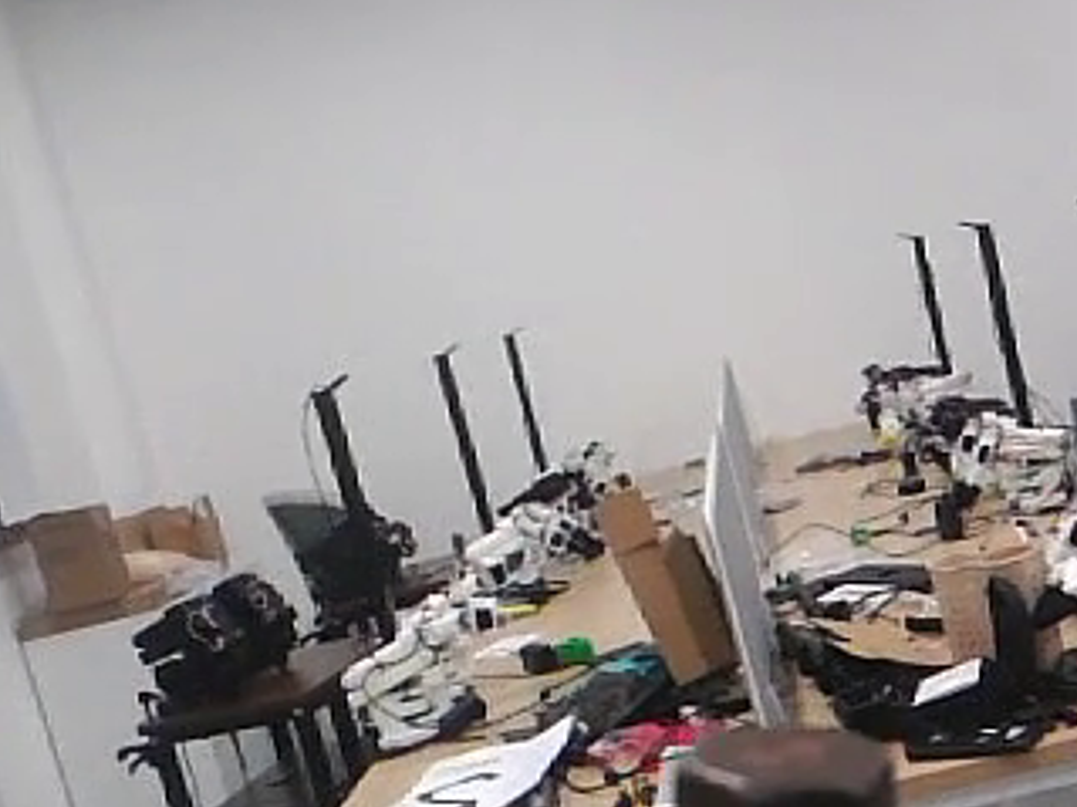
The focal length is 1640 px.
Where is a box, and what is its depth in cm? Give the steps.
Location: (670, 582)
Edges: (652, 543), (711, 669)
Apparent size = √((711 − 652)² + (669 − 543)²) = 139 px
Actual size ≈ 19.5 cm
Depth = focal length × actual size ÷ apparent size = 1640 × 19.5 ÷ 139 = 230.1 cm
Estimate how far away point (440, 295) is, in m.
4.753
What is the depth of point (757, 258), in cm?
471.6
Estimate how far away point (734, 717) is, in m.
2.255
